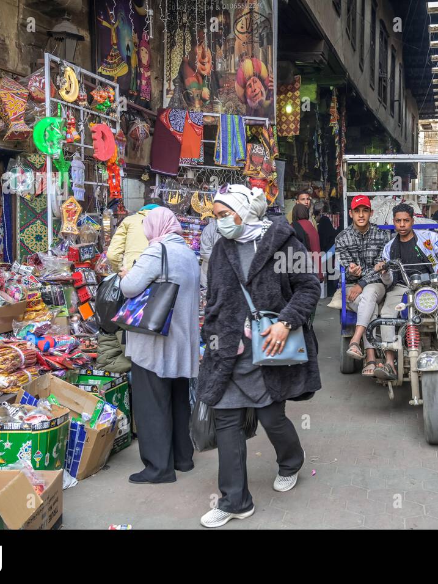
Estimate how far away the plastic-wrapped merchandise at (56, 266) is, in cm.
602.7
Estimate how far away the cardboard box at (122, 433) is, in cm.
457.8
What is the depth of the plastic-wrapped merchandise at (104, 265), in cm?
646.5
